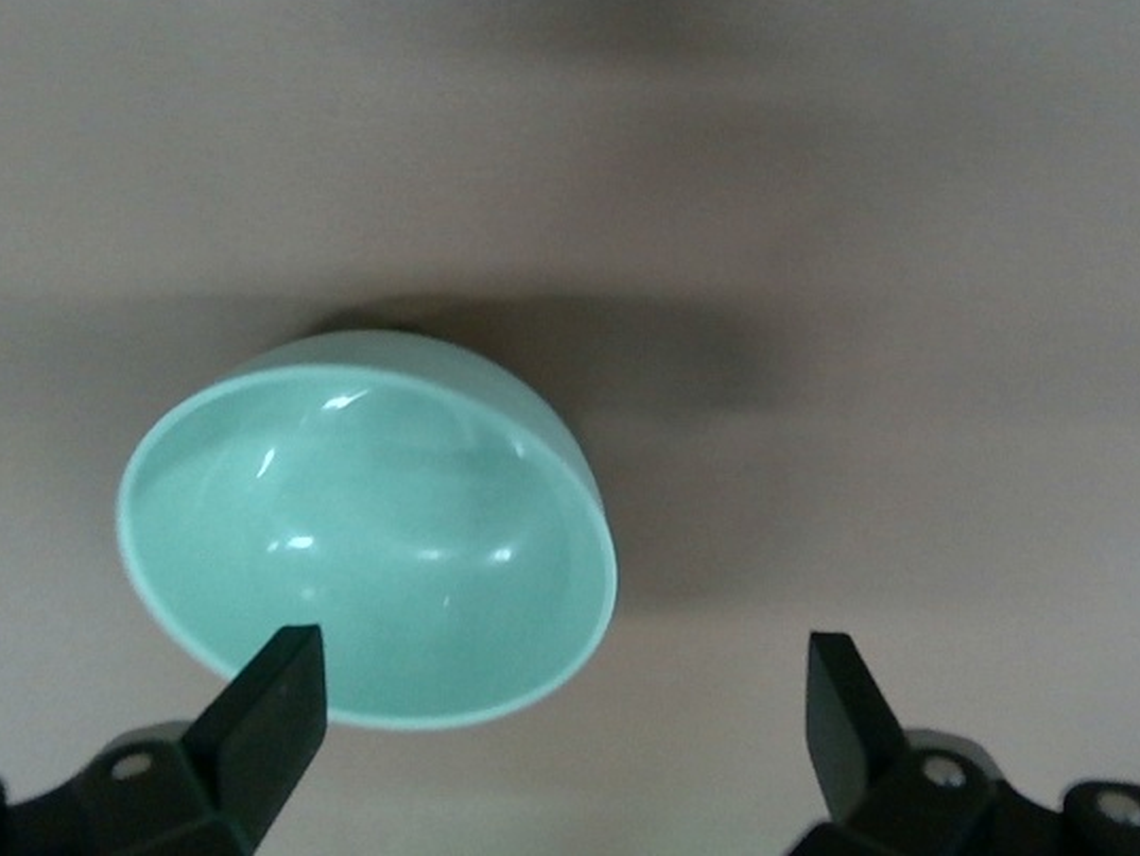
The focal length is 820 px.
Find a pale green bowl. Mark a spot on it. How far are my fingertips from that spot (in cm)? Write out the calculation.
Where the fingertips would meet: at (573, 648), depth ~ 16.4 cm
Pale green bowl: at (374, 485), depth ~ 26.9 cm
Ahead = object depth - fingertip depth = 26.9 - 16.4 = 10.5 cm
Right of the fingertips ~ -7.2 cm
Down from the fingertips ~ -1.5 cm
Total distance = sqrt(ahead**2 + right**2 + down**2) = sqrt(10.5**2 + (-7.2)**2 + (-1.5)**2) = 12.8 cm
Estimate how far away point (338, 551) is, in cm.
27.4
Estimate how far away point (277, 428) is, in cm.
25.2
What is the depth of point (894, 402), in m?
0.259
